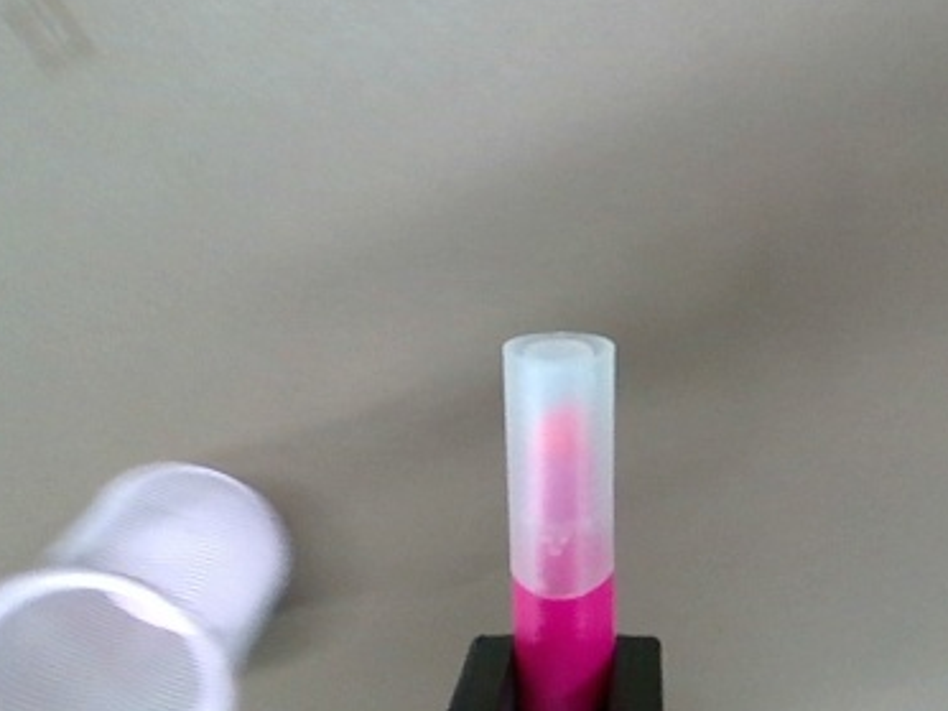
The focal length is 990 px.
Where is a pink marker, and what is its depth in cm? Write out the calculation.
Pixel: (556, 373)
Opposite edges: (516, 628), (612, 628)
Size in pixels = 612 − 516 = 96 px
Real size ≈ 1.4 cm
Distance from the camera = focal length × real size / size in pixels = 990 × 1.4 / 96 = 14.4 cm
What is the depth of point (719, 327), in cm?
41.5
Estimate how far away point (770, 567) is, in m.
0.45
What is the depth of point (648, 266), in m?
0.41
